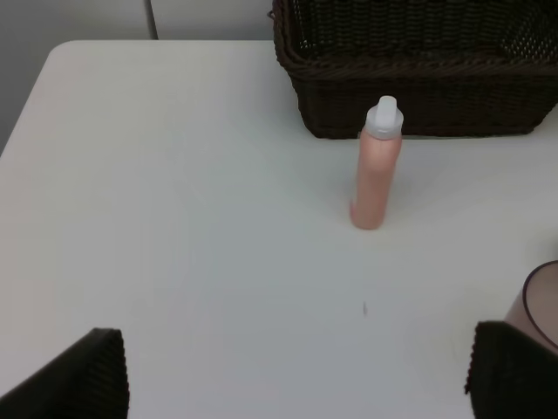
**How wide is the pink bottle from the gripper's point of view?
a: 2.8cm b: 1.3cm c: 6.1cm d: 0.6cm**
a

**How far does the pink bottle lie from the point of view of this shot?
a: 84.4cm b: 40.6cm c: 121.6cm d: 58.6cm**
b

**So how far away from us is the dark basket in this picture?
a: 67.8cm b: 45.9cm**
b

